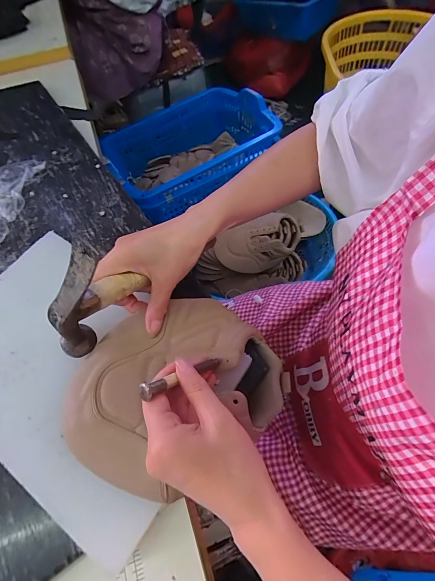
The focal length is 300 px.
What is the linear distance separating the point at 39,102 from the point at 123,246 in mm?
439

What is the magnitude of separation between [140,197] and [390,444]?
2.473ft

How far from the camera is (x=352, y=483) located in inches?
13.81

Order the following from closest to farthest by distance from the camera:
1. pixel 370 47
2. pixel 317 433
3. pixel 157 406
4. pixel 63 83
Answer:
pixel 157 406, pixel 317 433, pixel 63 83, pixel 370 47

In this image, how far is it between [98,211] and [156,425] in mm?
314

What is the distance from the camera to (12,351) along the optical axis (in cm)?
30.4

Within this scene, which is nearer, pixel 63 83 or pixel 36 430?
pixel 36 430

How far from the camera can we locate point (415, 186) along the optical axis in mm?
213

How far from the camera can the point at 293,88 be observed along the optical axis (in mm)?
1578

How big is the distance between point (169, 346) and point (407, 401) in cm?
19.6

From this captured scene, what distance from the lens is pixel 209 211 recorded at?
295 mm

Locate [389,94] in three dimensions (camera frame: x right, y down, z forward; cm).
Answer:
(14.0, -16.0, 24.5)

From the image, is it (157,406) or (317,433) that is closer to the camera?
(157,406)

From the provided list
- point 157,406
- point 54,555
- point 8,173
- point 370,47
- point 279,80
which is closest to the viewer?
point 157,406

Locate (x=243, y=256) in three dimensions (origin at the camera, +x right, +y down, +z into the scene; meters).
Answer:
(0.070, -0.090, 0.812)

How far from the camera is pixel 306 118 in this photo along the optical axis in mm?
1535

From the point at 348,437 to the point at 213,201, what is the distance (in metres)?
0.32

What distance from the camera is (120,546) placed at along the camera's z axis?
22.5cm

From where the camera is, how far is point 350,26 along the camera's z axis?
0.99 meters

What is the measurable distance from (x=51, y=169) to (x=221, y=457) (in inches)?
18.34

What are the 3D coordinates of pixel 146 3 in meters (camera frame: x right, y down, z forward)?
(-0.185, -0.749, 0.784)

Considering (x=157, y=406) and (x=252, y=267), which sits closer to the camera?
(x=157, y=406)

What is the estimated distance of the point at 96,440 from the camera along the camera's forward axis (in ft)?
0.81
